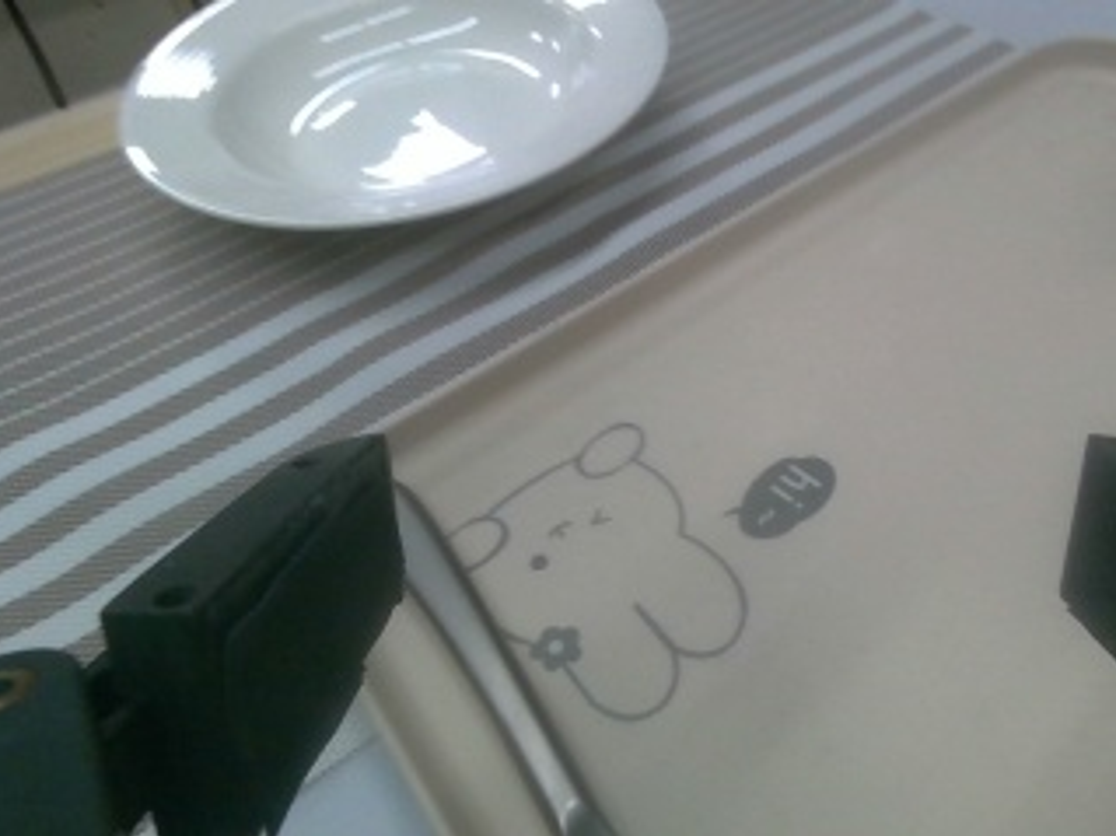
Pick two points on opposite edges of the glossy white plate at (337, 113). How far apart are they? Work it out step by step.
Real span ≈ 19.1 cm
Edges: (124, 113), (631, 113)
Apparent span = 631 - 124 = 507 px
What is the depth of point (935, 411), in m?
0.221
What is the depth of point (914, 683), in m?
0.175
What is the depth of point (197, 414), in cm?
23.3
